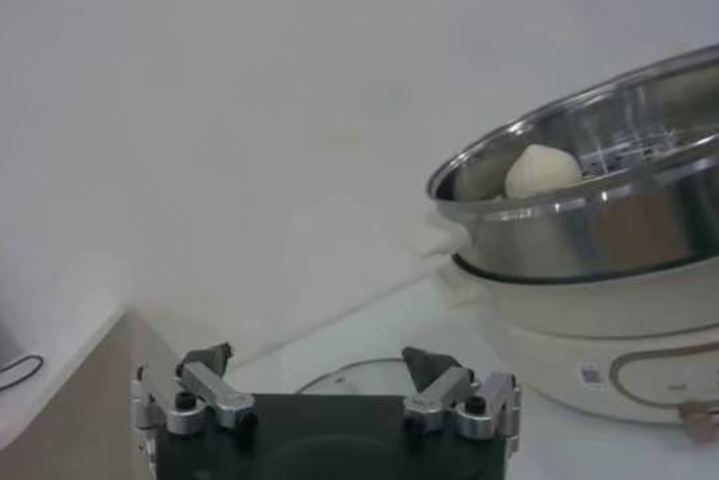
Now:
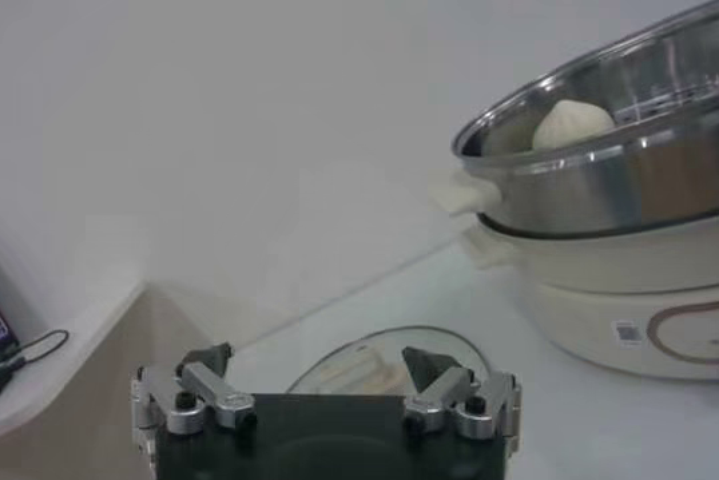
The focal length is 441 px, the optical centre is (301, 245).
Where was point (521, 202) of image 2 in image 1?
[490, 246]
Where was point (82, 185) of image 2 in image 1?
[64, 209]
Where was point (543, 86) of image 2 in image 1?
[513, 130]
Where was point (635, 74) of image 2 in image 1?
[598, 122]
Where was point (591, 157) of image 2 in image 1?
[556, 207]
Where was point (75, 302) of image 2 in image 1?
[52, 326]
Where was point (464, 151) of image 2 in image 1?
[437, 192]
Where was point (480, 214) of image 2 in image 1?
[453, 254]
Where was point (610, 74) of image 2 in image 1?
[575, 121]
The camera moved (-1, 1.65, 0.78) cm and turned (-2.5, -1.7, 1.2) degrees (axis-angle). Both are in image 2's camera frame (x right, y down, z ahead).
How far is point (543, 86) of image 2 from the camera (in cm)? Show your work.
In image 1: (513, 130)
Lens distortion: small
Without the rotation = (513, 130) rotated by (2.5, 1.7, -1.2) degrees = (529, 103)
Parallax in y = 103 - 86 = 17 px
Pixels from centre = 103 - 245 = -142 px
Depth = (focal length * move down - pixels from centre * move ahead) / parallax = (441 * 1.65 - (-142) * 0.78) / 17 = (727.65 - (-110.76)) / 17 = 838.41 / 17 = 49.3 cm
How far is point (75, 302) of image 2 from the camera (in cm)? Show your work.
In image 1: (52, 326)
Lens distortion: small
Without the rotation = (52, 326) rotated by (2.5, 1.7, -1.2) degrees = (72, 310)
Parallax in y = 310 - 302 = 8 px, too small to triangulate
Estimated depth ~ 79.1 cm
